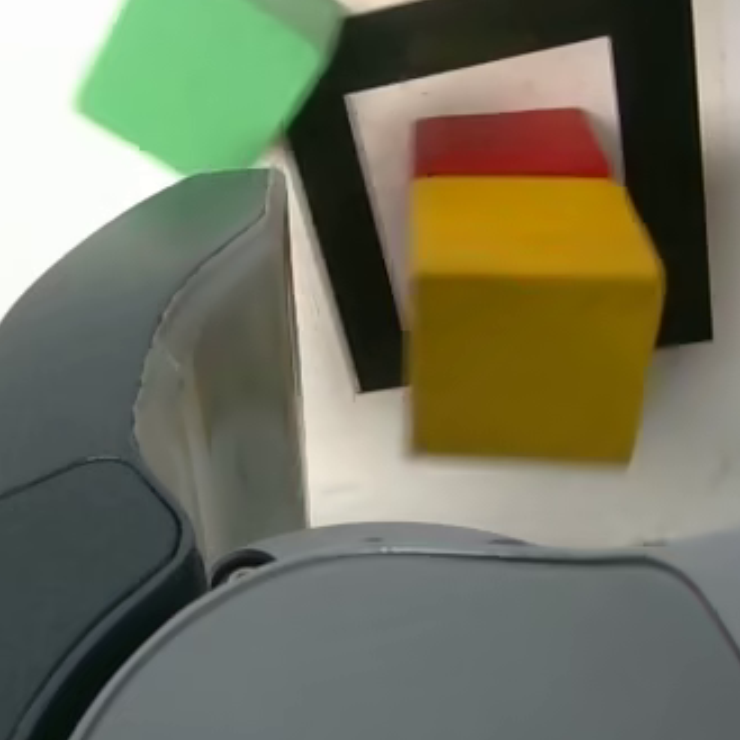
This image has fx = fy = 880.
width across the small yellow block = 1.6 in
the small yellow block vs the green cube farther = the green cube
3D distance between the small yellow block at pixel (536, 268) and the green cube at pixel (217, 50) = 2.9 in
